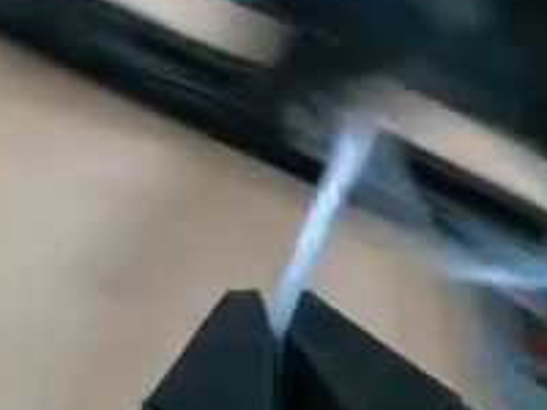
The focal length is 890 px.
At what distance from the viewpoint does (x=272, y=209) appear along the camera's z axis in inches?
21.59

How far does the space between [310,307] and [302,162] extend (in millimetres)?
489

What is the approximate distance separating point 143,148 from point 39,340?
0.168m

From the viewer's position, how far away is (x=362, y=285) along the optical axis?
0.531 meters

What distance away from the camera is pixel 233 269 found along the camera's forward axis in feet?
1.620

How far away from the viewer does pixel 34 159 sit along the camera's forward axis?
1.556ft

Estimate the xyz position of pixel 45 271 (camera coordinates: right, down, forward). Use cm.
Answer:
(-11.3, 3.3, 42.3)

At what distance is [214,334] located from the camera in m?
0.088

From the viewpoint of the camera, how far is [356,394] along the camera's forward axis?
0.250 feet

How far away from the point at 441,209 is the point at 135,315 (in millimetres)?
260

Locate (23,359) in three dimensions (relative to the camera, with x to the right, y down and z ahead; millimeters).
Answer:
(-112, 69, 382)

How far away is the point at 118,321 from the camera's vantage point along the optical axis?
42.7cm

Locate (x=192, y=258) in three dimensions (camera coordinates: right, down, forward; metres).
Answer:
(-0.046, 0.029, 0.484)

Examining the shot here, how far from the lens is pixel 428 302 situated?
1.810 feet

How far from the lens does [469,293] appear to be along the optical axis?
1.899 ft

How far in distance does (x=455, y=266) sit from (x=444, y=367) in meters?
0.097
